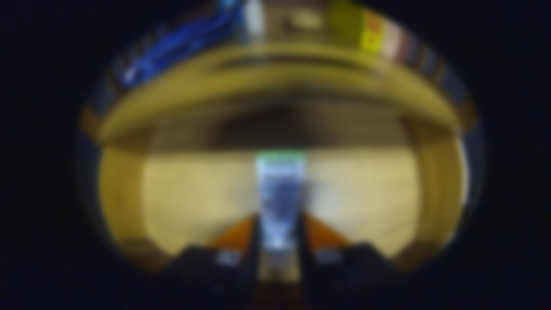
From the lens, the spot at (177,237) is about 15.4cm away.
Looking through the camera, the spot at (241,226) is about 11.4cm away.
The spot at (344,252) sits 5.8cm from the camera.
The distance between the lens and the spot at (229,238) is 8.8cm.
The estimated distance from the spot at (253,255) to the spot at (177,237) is 19.7cm.
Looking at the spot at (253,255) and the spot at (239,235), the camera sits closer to the spot at (253,255).
